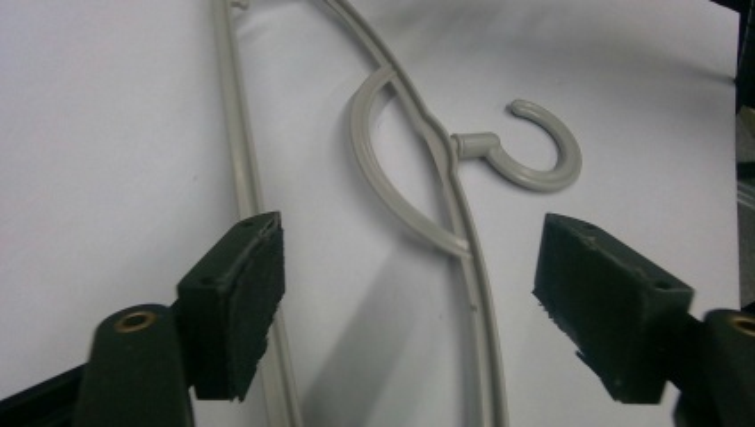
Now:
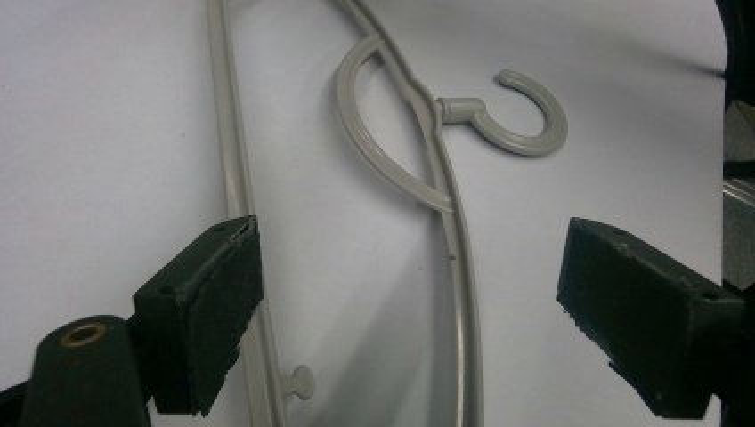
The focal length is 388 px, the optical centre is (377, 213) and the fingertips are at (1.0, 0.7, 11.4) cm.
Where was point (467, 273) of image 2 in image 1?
[490, 324]
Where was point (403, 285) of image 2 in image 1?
[424, 334]
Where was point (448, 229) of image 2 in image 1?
[468, 276]
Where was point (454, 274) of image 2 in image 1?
[477, 326]
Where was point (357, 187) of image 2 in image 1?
[373, 232]
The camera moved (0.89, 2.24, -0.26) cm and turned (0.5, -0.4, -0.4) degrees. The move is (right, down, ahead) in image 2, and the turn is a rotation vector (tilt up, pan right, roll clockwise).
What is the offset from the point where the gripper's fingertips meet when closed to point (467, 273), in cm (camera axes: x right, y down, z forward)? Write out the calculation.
In image 1: (490, 324)
Lens distortion: small
Without the rotation = (490, 324) rotated by (-0.5, 0.4, 0.4) degrees = (492, 329)
Parallax in y = 329 − 273 = 56 px
Pixels from centre = 329 − 213 = 116 px
Depth = (focal length × move down − pixels from centre × move ahead) / parallax = (388 × 2.24 − 116 × (-0.26)) / 56 = (869.12 − (-30.16)) / 56 = 899.28 / 56 = 16.1 cm
Right of the camera = (x − centre x) × depth / focal length = (467 − 377) × 16.1 / 388 = 3.7 cm
Down from the camera = (y − centre y) × depth / focal length = (273 − 213) × 16.1 / 388 = 2.5 cm
From the fingertips = (right, down, depth) − fingertips = (3.7, 2.5, 16.1) − (1.0, 0.7, 11.4) = (2.7, 1.8, 4.7) cm
Between the fingers? no
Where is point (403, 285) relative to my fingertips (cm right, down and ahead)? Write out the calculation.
In image 1: (424, 334)
Lens distortion: small
Without the rotation = (424, 334) rotated by (-0.5, 0.4, 0.4) degrees = (426, 338)
Parallax in y = 338 − 285 = 53 px
Pixels from centre = 338 − 213 = 125 px
Depth = (focal length × move down − pixels from centre × move ahead) / parallax = (388 × 2.24 − 125 × (-0.26)) / 53 = (869.12 − (-32.5)) / 53 = 901.62 / 53 = 17.0 cm
Right of the camera = (x − centre x) × depth / focal length = (403 − 377) × 17.0 / 388 = 1.1 cm
Down from the camera = (y − centre y) × depth / focal length = (285 − 213) × 17.0 / 388 = 3.2 cm
From the fingertips = (right, down, depth) − fingertips = (1.1, 3.2, 17.0) − (1.0, 0.7, 11.4) = (0.1, 2.5, 5.6) cm
Between the fingers? no
